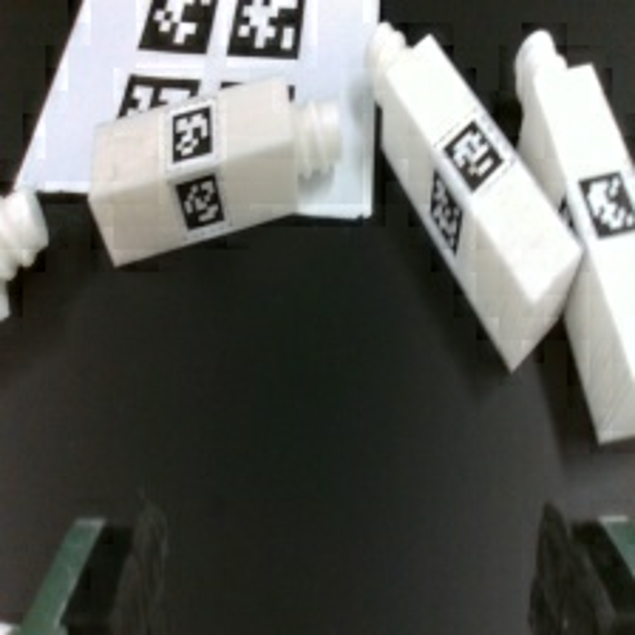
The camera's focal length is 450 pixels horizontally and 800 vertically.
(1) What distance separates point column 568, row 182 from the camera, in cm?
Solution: 19.9 cm
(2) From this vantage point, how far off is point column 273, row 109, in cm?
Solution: 22.6 cm
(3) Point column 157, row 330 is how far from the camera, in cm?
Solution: 22.3 cm
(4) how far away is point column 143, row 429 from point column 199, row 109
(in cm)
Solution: 9.4 cm
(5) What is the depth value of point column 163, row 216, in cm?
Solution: 22.7 cm
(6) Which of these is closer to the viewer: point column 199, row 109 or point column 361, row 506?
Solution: point column 361, row 506
